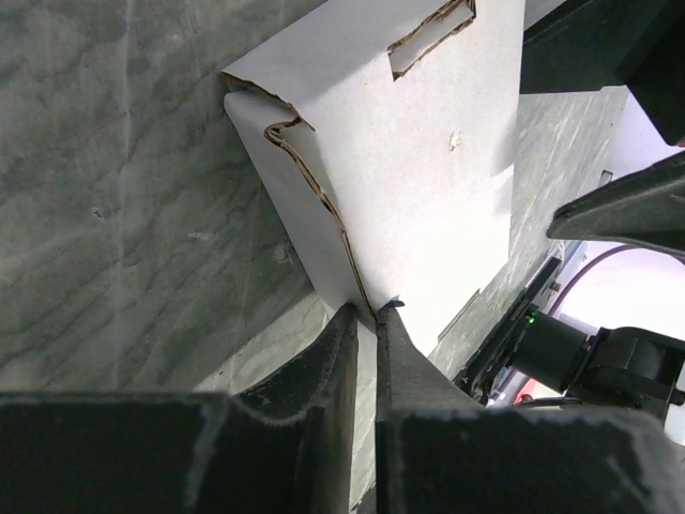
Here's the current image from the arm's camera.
is the gripper right of the box near (x=417, y=161) Answer: no
Depth to the box near (x=417, y=161), please. Use mm. A rough figure will do. Just the number. Answer: 117
